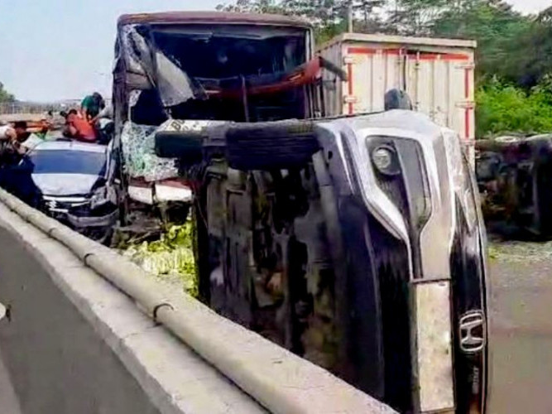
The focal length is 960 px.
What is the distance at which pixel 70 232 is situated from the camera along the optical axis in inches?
210

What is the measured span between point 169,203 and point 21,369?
238 inches

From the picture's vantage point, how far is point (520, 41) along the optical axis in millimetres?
42267

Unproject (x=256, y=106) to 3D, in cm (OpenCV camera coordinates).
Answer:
(-25, -127, 1213)

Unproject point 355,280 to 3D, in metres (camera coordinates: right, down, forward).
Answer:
(0.31, 0.28, 3.71)

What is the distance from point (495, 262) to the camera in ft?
35.4

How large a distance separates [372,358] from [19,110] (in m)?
42.4

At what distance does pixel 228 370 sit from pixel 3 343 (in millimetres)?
4395

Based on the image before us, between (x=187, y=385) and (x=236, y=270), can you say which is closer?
(x=187, y=385)

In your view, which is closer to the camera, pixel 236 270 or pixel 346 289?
pixel 346 289

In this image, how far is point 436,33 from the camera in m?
47.4

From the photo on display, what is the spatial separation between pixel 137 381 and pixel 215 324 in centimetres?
25

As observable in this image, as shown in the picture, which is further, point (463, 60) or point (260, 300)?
point (463, 60)

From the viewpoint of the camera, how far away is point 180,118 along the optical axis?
11.7 meters

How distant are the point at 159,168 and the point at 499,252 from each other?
412cm

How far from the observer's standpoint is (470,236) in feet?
12.4

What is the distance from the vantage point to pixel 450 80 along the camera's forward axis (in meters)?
12.7

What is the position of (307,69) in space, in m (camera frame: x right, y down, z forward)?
(0.39, -1.71, 12.00)

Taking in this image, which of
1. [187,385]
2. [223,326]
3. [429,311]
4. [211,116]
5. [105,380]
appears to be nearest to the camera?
[187,385]

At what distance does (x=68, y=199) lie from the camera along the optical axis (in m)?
13.7

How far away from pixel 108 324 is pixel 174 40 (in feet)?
31.0

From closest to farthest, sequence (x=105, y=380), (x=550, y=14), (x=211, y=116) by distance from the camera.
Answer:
(x=105, y=380) → (x=211, y=116) → (x=550, y=14)

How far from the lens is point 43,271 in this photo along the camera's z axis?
14.9 ft
